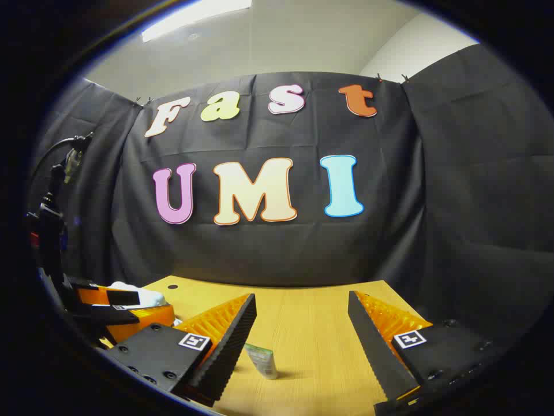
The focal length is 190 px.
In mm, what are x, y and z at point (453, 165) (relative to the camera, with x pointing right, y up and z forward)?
(737, 221, 500)

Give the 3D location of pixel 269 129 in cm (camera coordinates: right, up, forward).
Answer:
(-4.7, 44.2, 85.0)

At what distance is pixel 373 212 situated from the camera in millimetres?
727

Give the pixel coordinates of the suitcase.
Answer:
(153,298)

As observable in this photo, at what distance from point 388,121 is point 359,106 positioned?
0.181 metres

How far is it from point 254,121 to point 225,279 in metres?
0.901

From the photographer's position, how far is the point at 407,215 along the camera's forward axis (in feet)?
2.305

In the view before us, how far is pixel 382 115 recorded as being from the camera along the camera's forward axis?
764mm

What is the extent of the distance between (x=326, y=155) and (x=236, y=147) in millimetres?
428

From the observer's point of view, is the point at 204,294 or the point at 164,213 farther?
the point at 164,213

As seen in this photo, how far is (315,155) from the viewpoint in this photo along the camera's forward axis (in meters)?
0.802

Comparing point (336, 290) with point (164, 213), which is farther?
point (164, 213)

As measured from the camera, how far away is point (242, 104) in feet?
2.887

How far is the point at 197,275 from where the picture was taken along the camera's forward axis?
2.754 feet

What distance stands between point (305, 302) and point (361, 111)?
3.489 feet

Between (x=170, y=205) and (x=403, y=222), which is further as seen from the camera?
(x=170, y=205)

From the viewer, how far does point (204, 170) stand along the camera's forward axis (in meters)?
0.849

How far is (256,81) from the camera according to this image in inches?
35.37

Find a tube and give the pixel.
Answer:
(261, 360)
